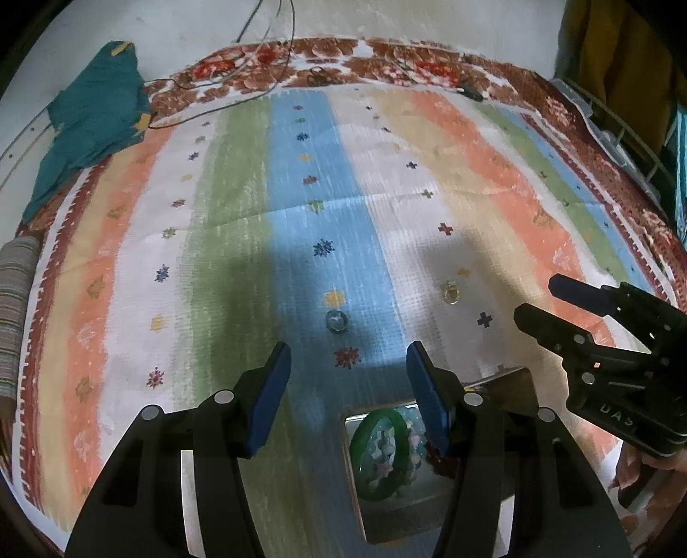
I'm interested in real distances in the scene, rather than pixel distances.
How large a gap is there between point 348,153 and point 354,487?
1.261 ft

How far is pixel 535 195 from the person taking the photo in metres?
0.349

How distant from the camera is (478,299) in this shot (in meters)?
0.249

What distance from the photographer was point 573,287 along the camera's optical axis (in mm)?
137

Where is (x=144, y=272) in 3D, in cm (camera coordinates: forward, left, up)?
(24.1, 23.7, 1.3)

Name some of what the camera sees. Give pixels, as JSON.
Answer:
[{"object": "gold ring", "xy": [450, 293]}, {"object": "open metal tin", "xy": [386, 521]}, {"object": "striped roll", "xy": [13, 300]}, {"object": "metal box", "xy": [433, 521]}, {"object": "clear-stone ring", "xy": [336, 320]}, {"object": "teal garment", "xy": [90, 125]}]

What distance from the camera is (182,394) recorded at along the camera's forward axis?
0.602ft

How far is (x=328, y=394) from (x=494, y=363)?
0.157 m

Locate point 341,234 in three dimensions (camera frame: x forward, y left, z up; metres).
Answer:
(0.281, 0.008, 0.053)

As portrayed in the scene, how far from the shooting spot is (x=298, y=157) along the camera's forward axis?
34.6cm

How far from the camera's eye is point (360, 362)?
218 millimetres

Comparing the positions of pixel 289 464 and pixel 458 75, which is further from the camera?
pixel 458 75

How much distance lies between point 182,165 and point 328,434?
1.413ft

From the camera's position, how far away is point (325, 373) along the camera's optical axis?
0.211 m

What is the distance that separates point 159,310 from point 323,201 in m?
0.223

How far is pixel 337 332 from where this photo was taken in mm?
230

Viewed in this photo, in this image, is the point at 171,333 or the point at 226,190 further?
the point at 226,190

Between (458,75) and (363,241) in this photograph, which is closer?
(363,241)
